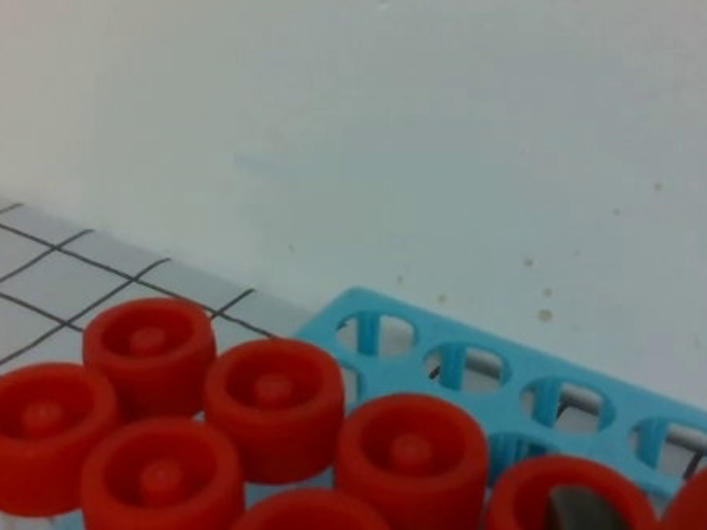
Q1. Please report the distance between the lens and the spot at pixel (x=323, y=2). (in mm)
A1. 348 mm from the camera.

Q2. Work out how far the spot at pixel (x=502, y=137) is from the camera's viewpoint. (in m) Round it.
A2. Roughly 0.33 m from the viewpoint.

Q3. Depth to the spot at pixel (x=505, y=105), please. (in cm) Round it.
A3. It's 33 cm away.

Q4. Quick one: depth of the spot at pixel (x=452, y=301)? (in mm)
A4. The depth is 372 mm.

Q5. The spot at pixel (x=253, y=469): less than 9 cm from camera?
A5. no

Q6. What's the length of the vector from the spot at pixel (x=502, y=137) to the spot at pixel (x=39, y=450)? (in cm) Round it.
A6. Around 20 cm, point to point.

